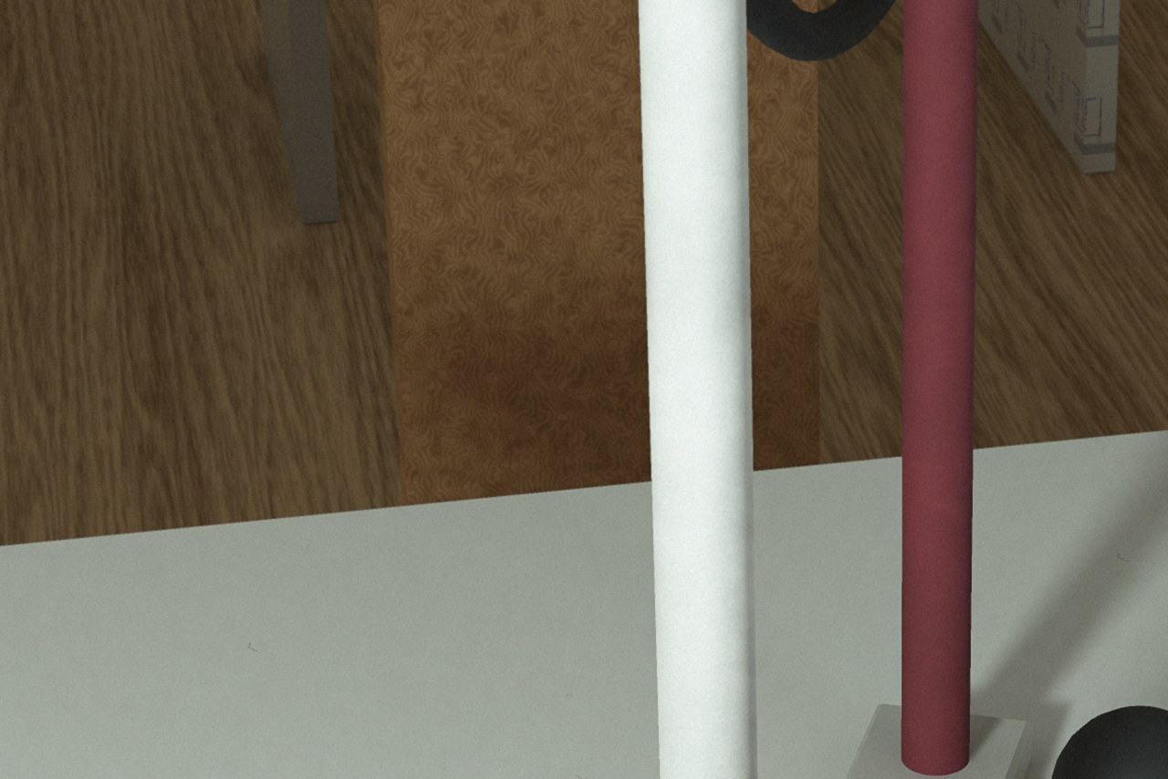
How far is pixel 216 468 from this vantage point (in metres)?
3.420

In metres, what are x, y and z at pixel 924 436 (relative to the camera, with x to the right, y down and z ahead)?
(0.106, 0.015, 1.254)

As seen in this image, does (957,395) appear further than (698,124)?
Yes

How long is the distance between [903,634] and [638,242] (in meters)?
1.298

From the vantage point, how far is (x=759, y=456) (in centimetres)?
266.0

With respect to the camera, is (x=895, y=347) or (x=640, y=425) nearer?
(x=640, y=425)

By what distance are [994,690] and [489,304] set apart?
122.4 centimetres

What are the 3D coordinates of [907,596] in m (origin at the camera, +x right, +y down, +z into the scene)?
(0.103, 0.066, 1.285)

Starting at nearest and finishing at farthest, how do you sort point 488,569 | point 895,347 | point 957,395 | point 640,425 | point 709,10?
point 709,10, point 957,395, point 488,569, point 640,425, point 895,347

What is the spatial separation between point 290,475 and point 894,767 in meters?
2.120

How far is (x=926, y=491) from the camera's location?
4.143 feet

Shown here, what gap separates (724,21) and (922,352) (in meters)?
0.349

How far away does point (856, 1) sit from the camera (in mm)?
1076

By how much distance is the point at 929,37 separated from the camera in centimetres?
119.5

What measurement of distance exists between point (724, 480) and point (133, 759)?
456mm

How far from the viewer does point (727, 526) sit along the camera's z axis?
96.5 centimetres

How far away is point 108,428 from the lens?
3.495 metres

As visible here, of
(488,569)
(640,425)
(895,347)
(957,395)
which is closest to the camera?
(957,395)

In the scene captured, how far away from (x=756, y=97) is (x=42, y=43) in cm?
192.6

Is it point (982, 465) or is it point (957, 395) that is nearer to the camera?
point (957, 395)

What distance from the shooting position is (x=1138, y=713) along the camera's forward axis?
1.259 metres

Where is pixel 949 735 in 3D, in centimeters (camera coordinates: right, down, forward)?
(11.8, 11.2, 130.2)

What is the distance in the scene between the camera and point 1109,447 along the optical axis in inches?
60.86
